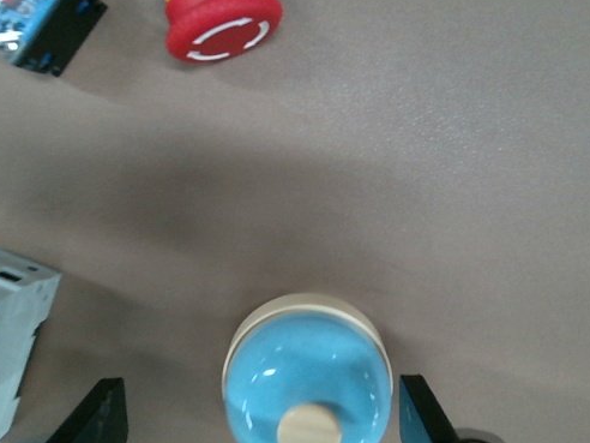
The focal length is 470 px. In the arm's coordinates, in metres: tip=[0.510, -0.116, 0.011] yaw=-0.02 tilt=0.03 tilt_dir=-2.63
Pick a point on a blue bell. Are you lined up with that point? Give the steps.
Blue bell: at (307, 403)
Going straight down, the gripper lands at: (262, 384)
Offset right in the picture ≈ 0.016 m
Offset up in the picture ≈ 0.004 m
Picture right, in the arm's axes = (cos(yaw), sin(yaw)) = (cos(-0.02), sin(-0.02)) = (1.000, -0.020)
Picture up, in the arm's axes = (-sin(yaw), cos(yaw)) = (0.020, 1.000)
Move = offset right × picture right + offset up × picture up = 0.016 × (1.000, -0.020) + 0.004 × (0.020, 1.000) = (0.016, 0.004) m
Target = tip + move = (0.510, -0.116) + (0.016, 0.004) = (0.526, -0.112) m
Length of the move = √(0.016² + 0.004²) = 0.016 m
Lined up (within 0.02 m)? 0.016 < 0.02, so yes
